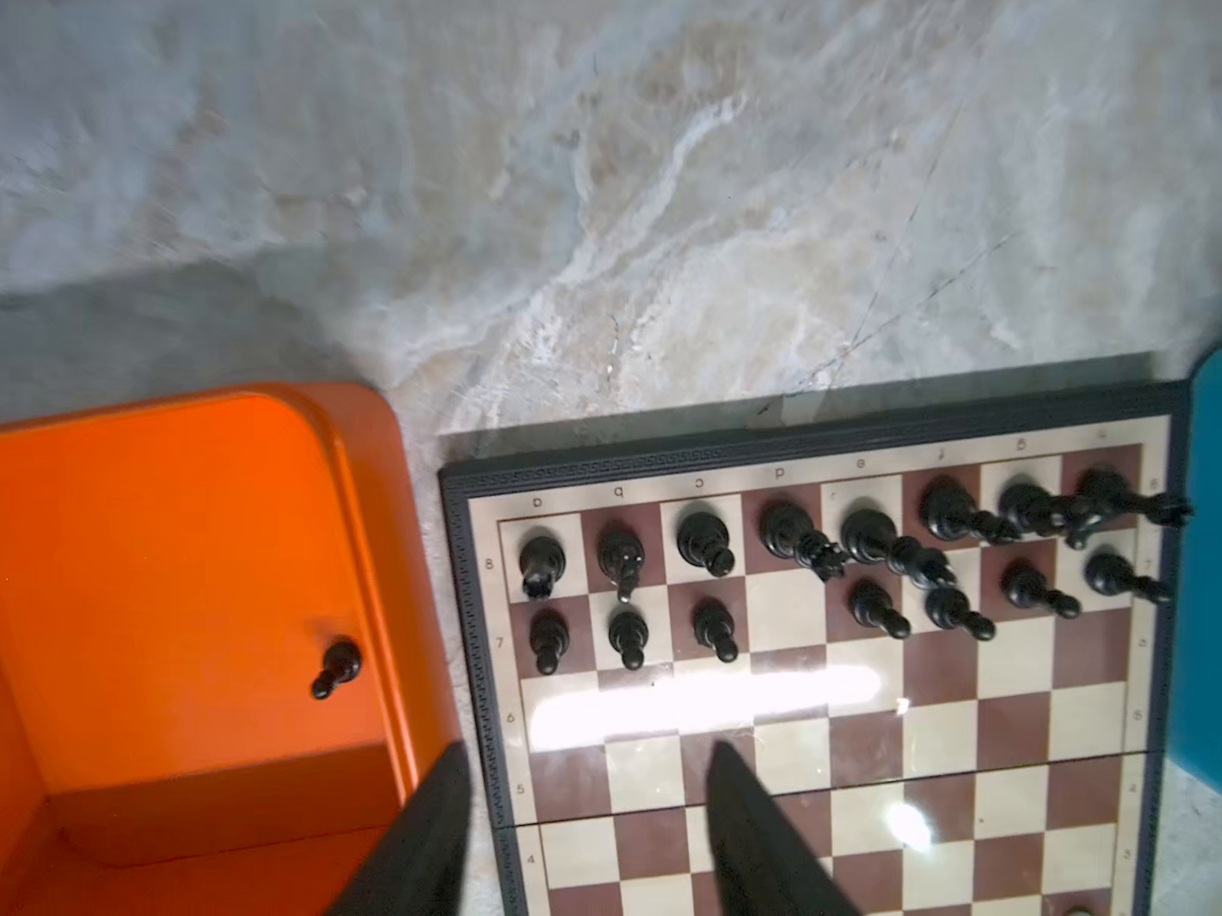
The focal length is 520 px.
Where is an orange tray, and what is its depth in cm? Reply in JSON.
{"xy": [119, 569], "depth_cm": 21.1}
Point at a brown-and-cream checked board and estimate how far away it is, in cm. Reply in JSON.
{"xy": [958, 764], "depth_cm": 21.9}
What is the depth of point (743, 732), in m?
0.214
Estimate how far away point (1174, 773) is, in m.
0.241
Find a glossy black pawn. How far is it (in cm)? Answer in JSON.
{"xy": [1023, 582], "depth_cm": 20.0}
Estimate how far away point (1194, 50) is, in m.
0.191
